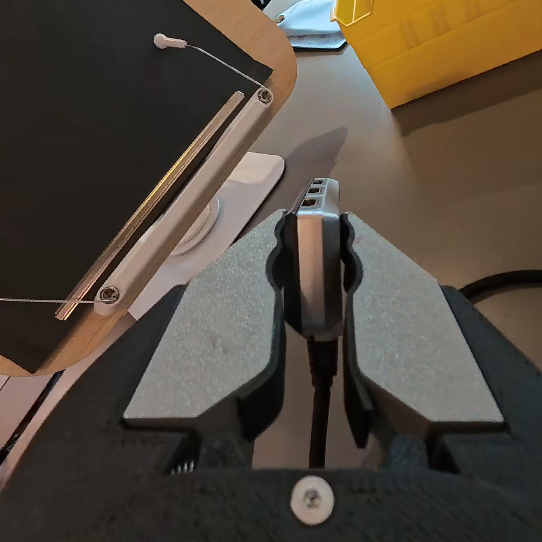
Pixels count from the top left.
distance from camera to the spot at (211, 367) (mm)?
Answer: Roughly 77mm
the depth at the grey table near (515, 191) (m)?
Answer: Roughly 0.214m
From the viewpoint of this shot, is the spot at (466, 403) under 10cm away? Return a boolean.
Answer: True
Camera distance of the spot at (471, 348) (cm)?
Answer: Roughly 7.4cm
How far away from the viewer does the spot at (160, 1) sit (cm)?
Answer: Roughly 28.9cm
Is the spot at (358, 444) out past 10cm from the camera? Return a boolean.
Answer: True
